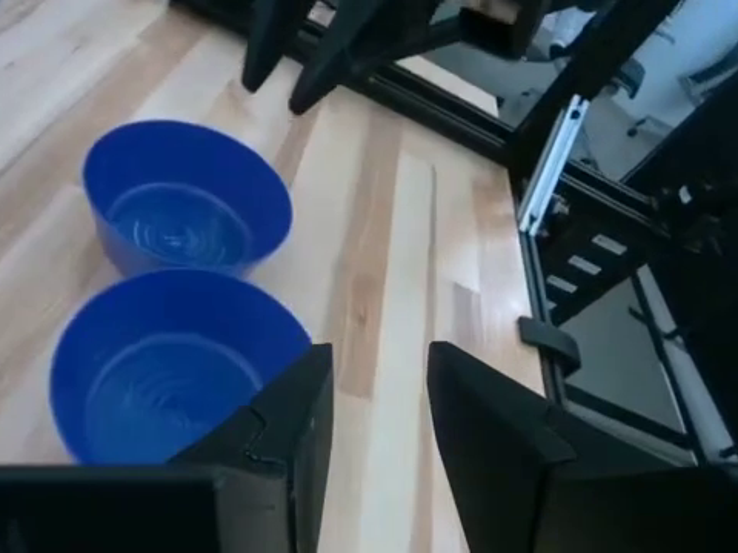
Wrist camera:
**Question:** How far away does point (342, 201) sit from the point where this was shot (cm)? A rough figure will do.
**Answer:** 43 centimetres

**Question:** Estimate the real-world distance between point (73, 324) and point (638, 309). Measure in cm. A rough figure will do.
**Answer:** 271 centimetres

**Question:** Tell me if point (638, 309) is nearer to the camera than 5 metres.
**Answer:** yes

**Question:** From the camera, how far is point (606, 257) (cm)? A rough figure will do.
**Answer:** 68 centimetres

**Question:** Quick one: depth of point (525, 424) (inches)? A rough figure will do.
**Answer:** 3 inches

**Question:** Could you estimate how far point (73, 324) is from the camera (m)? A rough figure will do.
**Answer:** 0.21 metres

